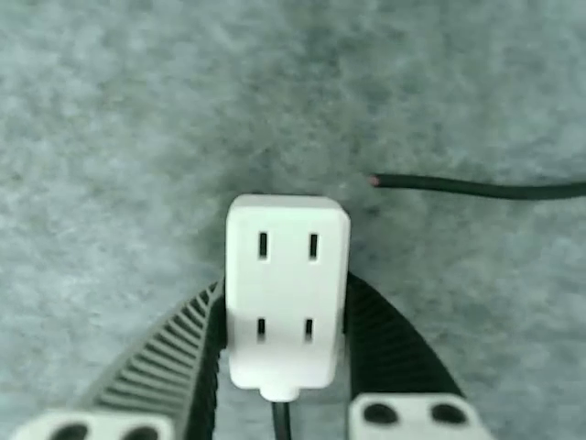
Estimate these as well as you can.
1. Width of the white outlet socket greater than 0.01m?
Yes
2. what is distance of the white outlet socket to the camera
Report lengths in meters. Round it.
0.10
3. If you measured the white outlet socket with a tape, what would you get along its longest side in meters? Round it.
0.06
